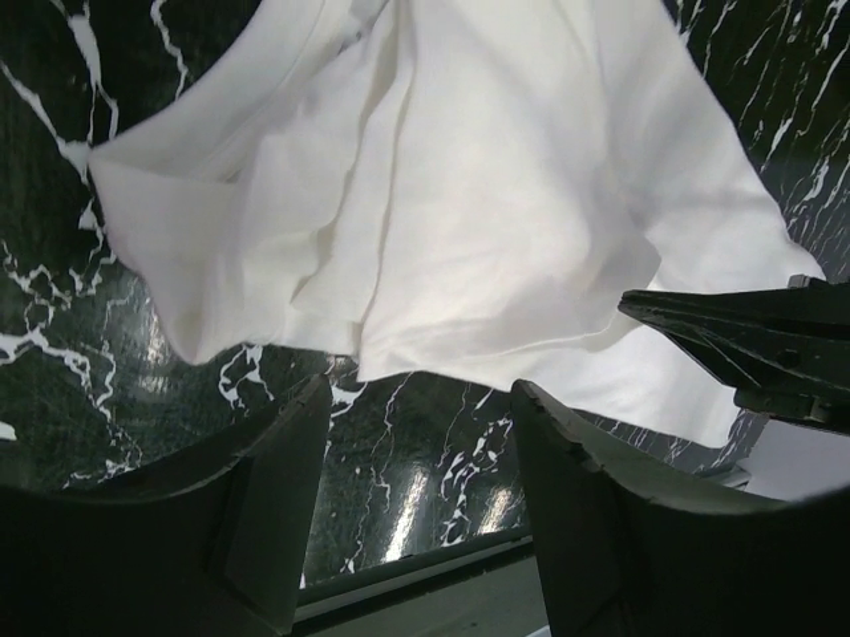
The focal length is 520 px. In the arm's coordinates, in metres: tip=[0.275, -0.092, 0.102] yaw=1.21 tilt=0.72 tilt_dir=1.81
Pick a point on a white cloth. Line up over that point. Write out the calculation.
White cloth: pixel (444, 199)
Where the gripper would land: (305, 294)
Offset right in the picture: about 0.067 m
Offset up in the picture: about 0.029 m
Picture right, in the arm's axes = (cos(yaw), sin(yaw)) = (cos(1.21), sin(1.21)) = (0.353, 0.936)
Picture up, in the arm's axes = (-sin(yaw), cos(yaw)) = (-0.936, 0.353)
Move = offset right * picture right + offset up * picture up = 0.067 * (0.353, 0.936) + 0.029 * (-0.936, 0.353) = (-0.003, 0.073) m
Goal = tip + move = (0.275, -0.092) + (-0.003, 0.073) = (0.272, -0.019) m
Distance to move = sqrt((-0.003)^2 + 0.073^2) = 0.073 m
Lined up to begin with (within 0.02 m)? 0.073 >= 0.02, so no
